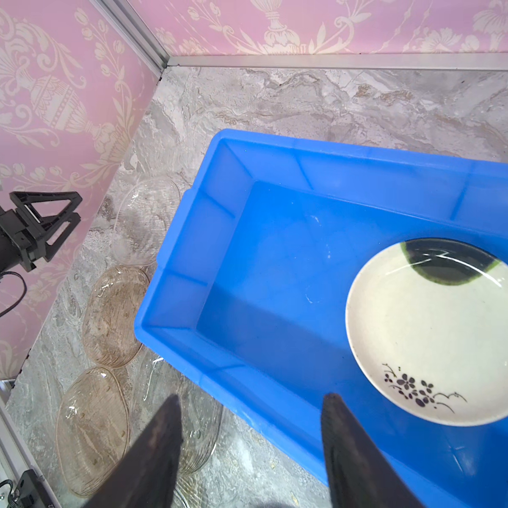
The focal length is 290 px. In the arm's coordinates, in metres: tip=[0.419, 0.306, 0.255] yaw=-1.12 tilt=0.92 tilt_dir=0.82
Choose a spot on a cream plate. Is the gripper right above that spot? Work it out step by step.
Cream plate: pixel (446, 325)
Going straight down, the gripper lands at: (347, 383)
Error right in the image ≈ 0.094 m
Error up in the image ≈ 0.048 m
Image right, in the arm's axes = (cos(yaw), sin(yaw)) = (cos(-1.12), sin(-1.12)) = (0.436, -0.900)
Image up, in the arm's axes = (-sin(yaw), cos(yaw)) = (0.900, 0.436)
Move = error right × image right + error up × image up = 0.094 × (0.436, -0.900) + 0.048 × (0.900, 0.436) = (0.084, -0.064) m
New position = tip + move = (0.419, 0.306) + (0.084, -0.064) = (0.503, 0.242) m
Distance to move = √(0.084² + (-0.064)²) = 0.106 m
Lined up (within 0.02 m)? 0.106 ≥ 0.02, so no
